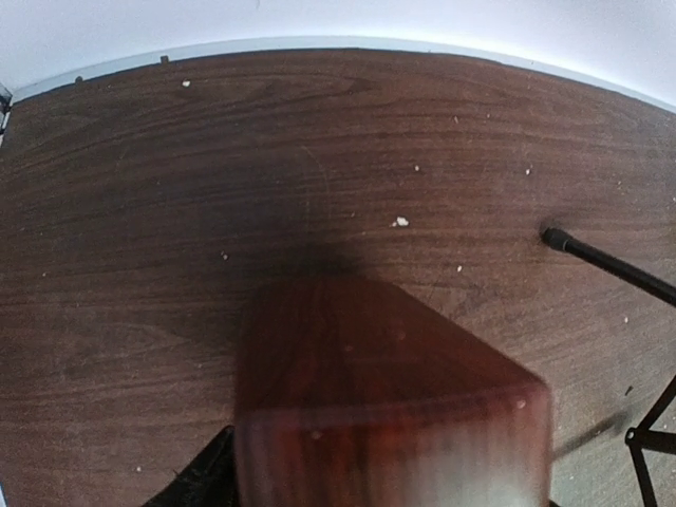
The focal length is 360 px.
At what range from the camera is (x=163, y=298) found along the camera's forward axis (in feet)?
0.718

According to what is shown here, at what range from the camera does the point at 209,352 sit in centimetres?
21.7

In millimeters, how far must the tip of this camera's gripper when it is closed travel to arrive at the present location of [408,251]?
177

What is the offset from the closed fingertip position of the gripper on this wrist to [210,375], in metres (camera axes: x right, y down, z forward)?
(-0.090, 0.020, 0.120)

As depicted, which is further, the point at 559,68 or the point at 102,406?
the point at 559,68

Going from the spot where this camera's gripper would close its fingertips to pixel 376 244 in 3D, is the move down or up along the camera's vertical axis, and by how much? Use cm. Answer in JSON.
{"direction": "up", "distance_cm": 6.7}

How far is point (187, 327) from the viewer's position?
0.714 feet

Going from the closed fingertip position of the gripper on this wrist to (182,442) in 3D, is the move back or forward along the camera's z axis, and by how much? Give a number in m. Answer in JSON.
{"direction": "forward", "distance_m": 0.106}

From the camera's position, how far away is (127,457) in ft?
0.620

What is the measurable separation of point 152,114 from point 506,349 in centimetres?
34.0

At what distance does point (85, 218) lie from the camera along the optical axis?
0.722ft

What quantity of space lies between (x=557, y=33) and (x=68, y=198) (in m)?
0.511

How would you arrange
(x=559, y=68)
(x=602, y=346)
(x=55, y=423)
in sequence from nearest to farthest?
(x=55, y=423) < (x=602, y=346) < (x=559, y=68)

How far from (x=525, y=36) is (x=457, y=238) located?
26.4cm

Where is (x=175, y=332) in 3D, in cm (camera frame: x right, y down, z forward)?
(-11.4, 4.5, 21.6)

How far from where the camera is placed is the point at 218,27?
26.6 centimetres

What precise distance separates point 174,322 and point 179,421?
0.220 feet

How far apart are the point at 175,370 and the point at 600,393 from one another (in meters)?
0.351

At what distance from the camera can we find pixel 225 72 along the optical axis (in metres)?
0.265

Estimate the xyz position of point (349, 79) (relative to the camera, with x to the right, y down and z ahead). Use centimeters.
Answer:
(0.2, -16.0, 28.1)

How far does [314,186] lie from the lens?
0.253 metres

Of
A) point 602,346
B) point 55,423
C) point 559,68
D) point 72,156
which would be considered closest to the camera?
point 55,423

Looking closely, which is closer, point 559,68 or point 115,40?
point 115,40

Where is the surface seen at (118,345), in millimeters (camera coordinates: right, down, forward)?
(-157, 56, 206)

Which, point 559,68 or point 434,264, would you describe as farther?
point 559,68

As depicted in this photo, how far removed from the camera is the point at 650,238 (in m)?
0.307

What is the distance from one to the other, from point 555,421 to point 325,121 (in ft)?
1.019
